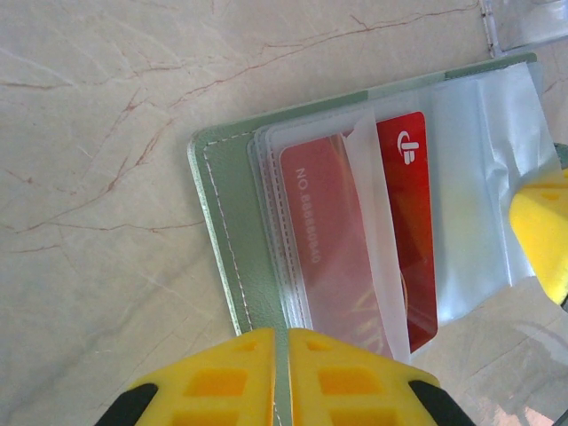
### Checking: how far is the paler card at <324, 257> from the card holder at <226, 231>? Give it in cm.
roughly 2.9 centimeters

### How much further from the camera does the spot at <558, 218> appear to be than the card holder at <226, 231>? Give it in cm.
The spot at <558, 218> is farther by 2.3 centimeters.

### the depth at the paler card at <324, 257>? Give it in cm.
Its depth is about 9.8 centimeters.

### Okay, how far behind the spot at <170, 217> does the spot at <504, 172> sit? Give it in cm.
5.4 centimeters behind.

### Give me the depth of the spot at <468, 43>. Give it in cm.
Around 13.5 centimeters.

